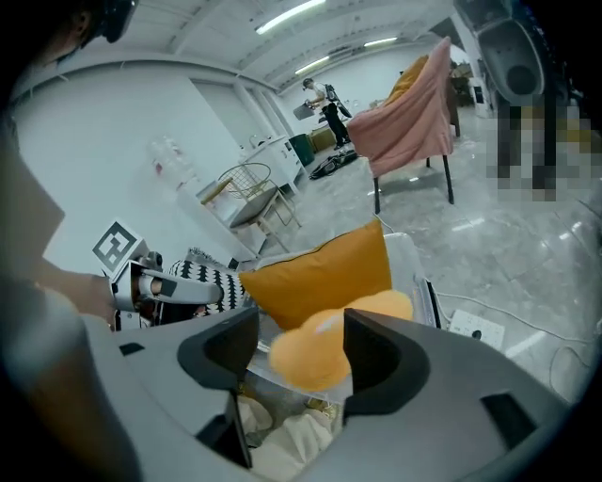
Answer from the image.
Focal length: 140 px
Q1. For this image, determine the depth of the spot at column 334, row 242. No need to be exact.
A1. 39 centimeters

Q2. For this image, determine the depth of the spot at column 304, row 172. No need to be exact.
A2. 251 centimeters

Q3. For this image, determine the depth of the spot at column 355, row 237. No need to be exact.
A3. 36 centimeters

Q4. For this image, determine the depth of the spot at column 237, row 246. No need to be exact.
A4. 119 centimeters

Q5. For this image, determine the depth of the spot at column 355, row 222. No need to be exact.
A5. 95 centimeters

